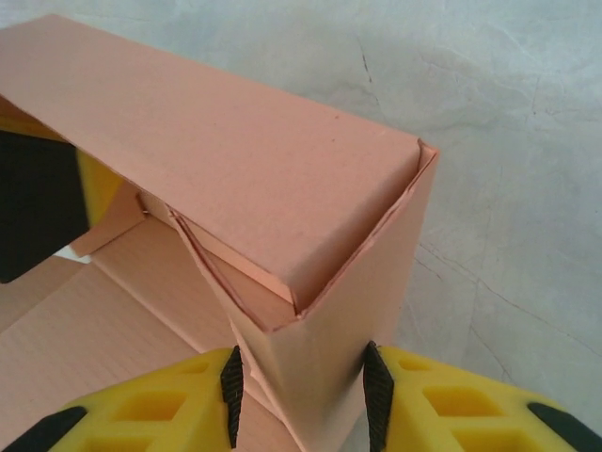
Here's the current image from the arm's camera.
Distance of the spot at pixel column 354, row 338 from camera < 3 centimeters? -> no
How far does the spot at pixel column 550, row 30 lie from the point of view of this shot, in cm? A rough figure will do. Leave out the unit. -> 15
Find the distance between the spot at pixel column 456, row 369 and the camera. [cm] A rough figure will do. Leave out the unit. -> 7
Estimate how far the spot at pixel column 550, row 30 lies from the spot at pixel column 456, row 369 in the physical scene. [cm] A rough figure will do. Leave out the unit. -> 15
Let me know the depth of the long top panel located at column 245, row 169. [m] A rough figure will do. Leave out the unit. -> 0.06
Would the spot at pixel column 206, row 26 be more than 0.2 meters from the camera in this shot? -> yes
